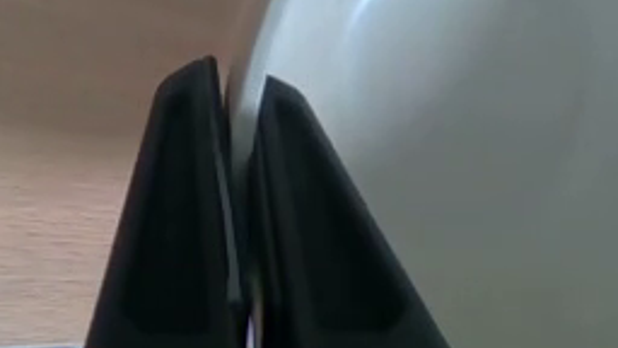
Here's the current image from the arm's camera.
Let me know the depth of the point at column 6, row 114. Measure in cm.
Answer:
15.2 cm
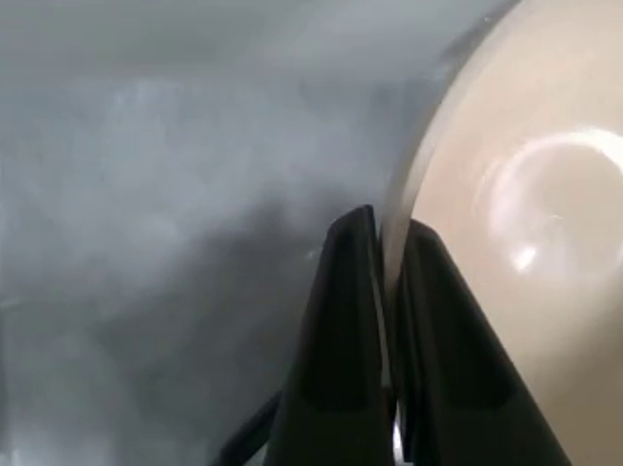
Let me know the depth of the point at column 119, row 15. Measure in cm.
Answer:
38.3 cm
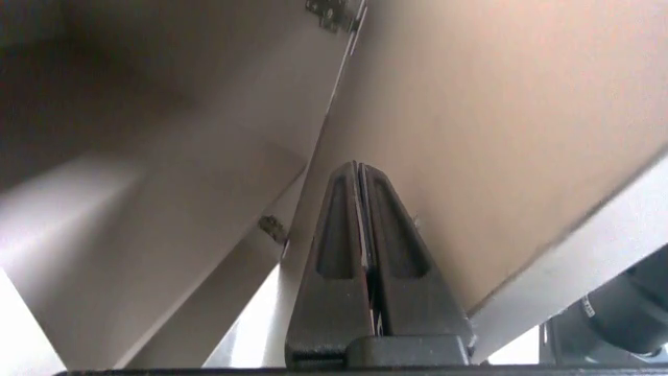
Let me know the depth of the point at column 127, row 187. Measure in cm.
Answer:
39.3 cm
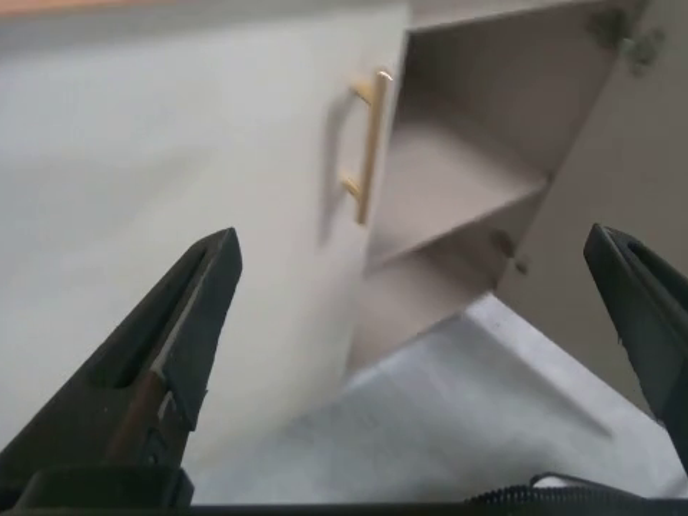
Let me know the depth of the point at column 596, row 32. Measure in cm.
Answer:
57.8 cm
